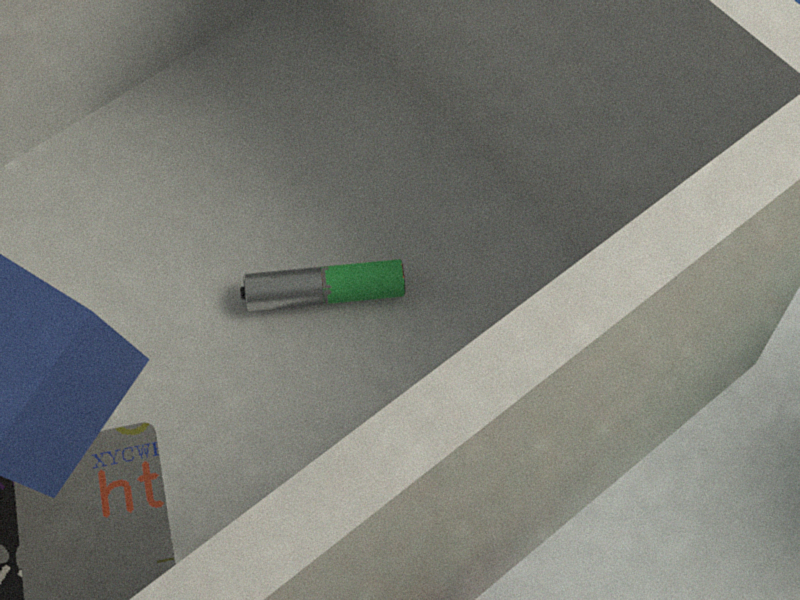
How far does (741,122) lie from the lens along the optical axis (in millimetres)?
277

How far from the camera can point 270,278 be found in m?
0.353

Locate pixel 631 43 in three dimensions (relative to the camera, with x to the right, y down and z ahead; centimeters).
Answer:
(5.3, -5.8, 29.3)

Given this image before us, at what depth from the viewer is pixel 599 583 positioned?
326 mm

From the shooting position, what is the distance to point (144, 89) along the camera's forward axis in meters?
0.397

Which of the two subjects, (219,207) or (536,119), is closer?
(536,119)

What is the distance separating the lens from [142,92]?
1.300ft

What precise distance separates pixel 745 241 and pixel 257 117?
0.187m

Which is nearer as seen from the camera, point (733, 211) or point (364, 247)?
point (733, 211)

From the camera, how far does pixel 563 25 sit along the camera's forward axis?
31.1 centimetres

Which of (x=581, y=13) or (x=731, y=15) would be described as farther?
(x=581, y=13)

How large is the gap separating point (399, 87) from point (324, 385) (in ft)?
0.341

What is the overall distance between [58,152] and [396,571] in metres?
0.197

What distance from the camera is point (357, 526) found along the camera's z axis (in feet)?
0.681

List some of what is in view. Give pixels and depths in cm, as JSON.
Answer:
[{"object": "battery", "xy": [323, 285], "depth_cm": 35.2}]

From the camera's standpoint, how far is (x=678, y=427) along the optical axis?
13.60 inches

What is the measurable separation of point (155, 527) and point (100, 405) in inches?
2.37

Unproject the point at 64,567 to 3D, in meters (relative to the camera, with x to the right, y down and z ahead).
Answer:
(-0.084, 0.067, 0.322)
